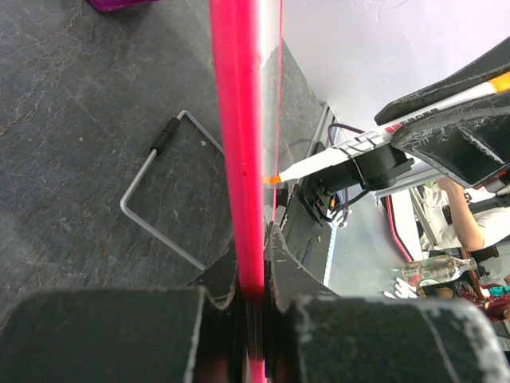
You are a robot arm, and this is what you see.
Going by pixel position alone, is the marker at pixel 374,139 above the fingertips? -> yes
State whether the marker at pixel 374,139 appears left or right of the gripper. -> right
